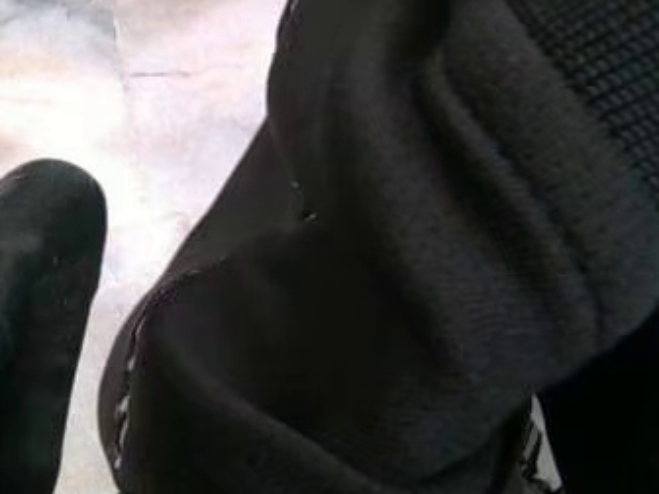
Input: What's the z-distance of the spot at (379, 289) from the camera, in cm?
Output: Roughly 6.6cm
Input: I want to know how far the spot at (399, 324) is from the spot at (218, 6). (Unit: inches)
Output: Roughly 37.4in
